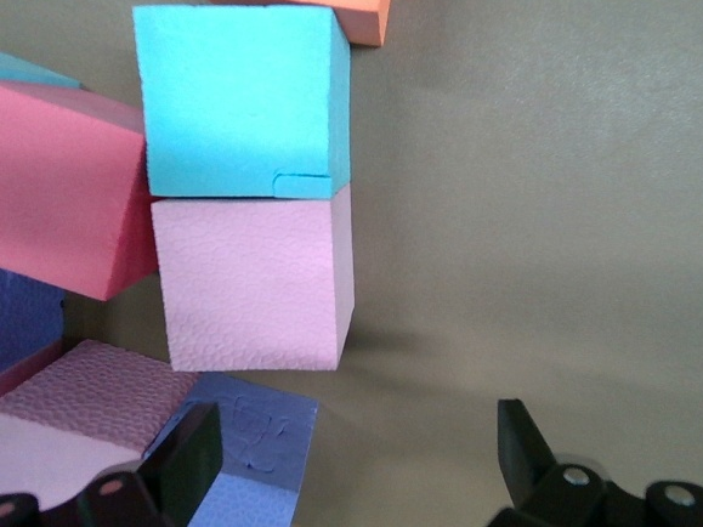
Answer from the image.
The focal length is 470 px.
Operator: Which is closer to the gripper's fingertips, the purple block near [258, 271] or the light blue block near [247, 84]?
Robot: Should be the purple block.
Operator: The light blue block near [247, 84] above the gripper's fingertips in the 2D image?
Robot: Yes.
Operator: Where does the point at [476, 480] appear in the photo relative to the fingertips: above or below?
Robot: In the photo, the point at [476, 480] is below the fingertips.
